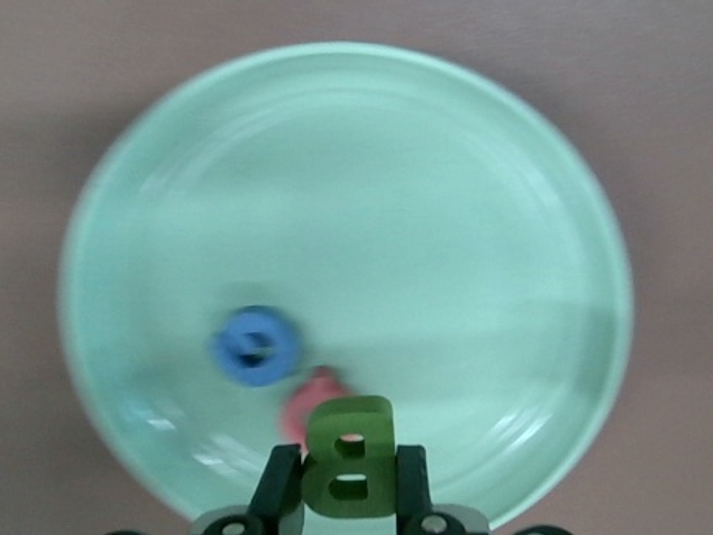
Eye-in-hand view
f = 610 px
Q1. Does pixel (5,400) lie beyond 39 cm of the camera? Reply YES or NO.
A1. NO.

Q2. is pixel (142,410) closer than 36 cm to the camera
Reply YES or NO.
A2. YES.

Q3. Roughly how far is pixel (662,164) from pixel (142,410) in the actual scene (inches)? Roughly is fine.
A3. ~9 in.

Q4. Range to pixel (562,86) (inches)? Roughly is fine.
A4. ~8 in.

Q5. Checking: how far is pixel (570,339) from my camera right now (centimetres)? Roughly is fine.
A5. ~22 cm.

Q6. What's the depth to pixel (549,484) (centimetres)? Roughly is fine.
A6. ~23 cm.

